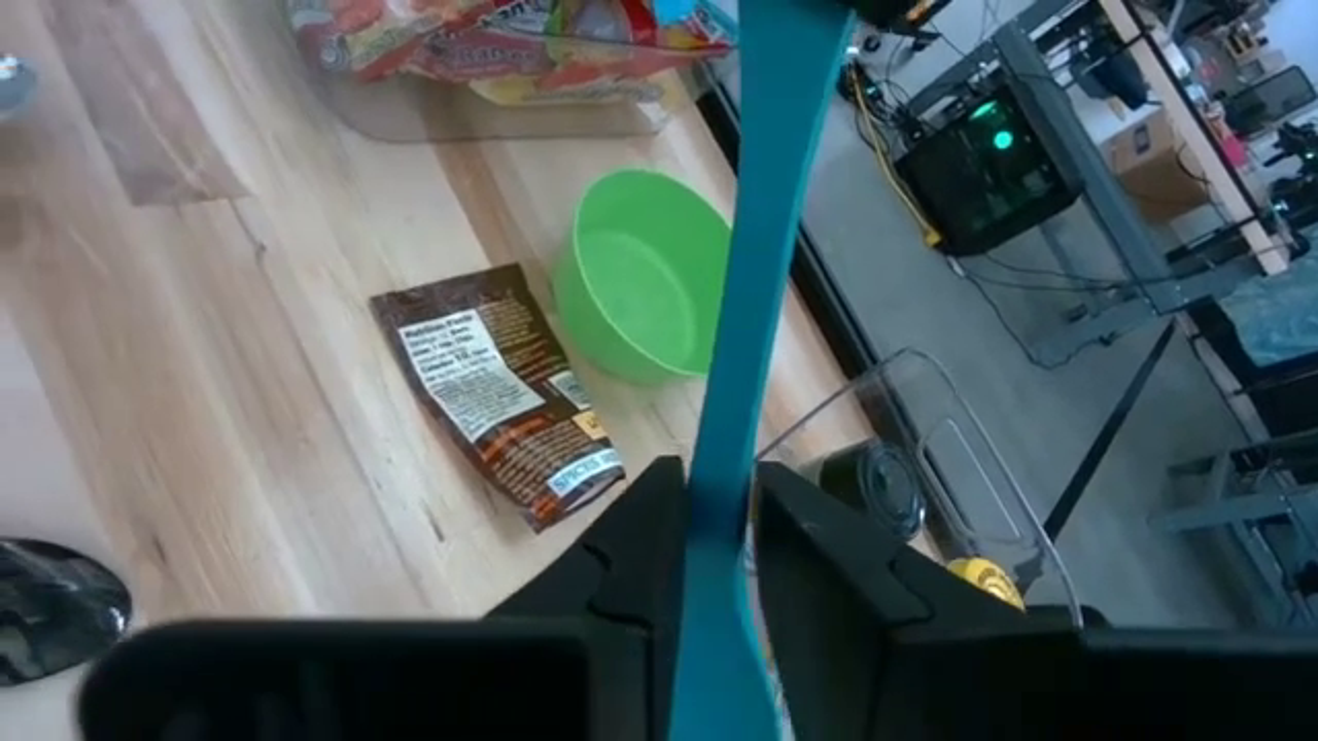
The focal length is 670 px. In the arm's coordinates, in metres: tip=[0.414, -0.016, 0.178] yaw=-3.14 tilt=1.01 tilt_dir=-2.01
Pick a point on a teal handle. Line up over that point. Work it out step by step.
Teal handle: at (725, 457)
Going straight down, the gripper lands at: (396, 631)
Offset right in the image ~ -0.011 m, after correcting for the viewing angle (in raw pixels, the point is right of the landing spot)
Offset up in the image ~ -0.002 m
Image right, in the arm's axes = (cos(yaw), sin(yaw)) = (cos(-3.14), sin(-3.14)) = (-1.000, -0.002)
Image up, in the arm's axes = (-sin(yaw), cos(yaw)) = (0.002, -1.000)
Move = offset right * image right + offset up * image up = -0.011 * (-1.000, -0.002) + (-0.002) * (0.002, -1.000) = (0.011, 0.002) m
Target = tip + move = (0.414, -0.016) + (0.011, 0.002) = (0.425, -0.014) m
Distance to move = sqrt(0.011**2 + 0.002**2) = 0.011 m
Lined up to begin with (within 0.02 m)? 0.011 < 0.02, so yes
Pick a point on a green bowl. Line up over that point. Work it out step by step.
Green bowl: at (647, 276)
Going straight down, the gripper lands at: (396, 631)
Offset right in the image ~ 0.103 m
Offset up in the image ~ 0.204 m
Image right, in the arm's axes = (cos(yaw), sin(yaw)) = (cos(-3.14), sin(-3.14)) = (-1.000, -0.002)
Image up, in the arm's axes = (-sin(yaw), cos(yaw)) = (0.002, -1.000)
Move = offset right * image right + offset up * image up = 0.103 * (-1.000, -0.002) + 0.204 * (0.002, -1.000) = (-0.103, -0.204) m
Target = tip + move = (0.414, -0.016) + (-0.103, -0.204) = (0.311, -0.220) m
Distance to move = sqrt((-0.103)**2 + (-0.204)**2) = 0.229 m
Lined up to begin with (within 0.02 m)? 0.229 >= 0.02, so no
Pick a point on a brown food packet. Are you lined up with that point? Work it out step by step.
Brown food packet: at (495, 396)
Going straight down, the gripper lands at: (396, 631)
Offset right in the image ~ 0.020 m
Offset up in the image ~ 0.099 m
Image right, in the arm's axes = (cos(yaw), sin(yaw)) = (cos(-3.14), sin(-3.14)) = (-1.000, -0.002)
Image up, in the arm's axes = (-sin(yaw), cos(yaw)) = (0.002, -1.000)
Move = offset right * image right + offset up * image up = 0.020 * (-1.000, -0.002) + 0.099 * (0.002, -1.000) = (-0.020, -0.099) m
Target = tip + move = (0.414, -0.016) + (-0.020, -0.099) = (0.394, -0.115) m
Distance to move = sqrt((-0.020)**2 + (-0.099)**2) = 0.101 m
Lined up (within 0.02 m)? 0.101 >= 0.02, so no
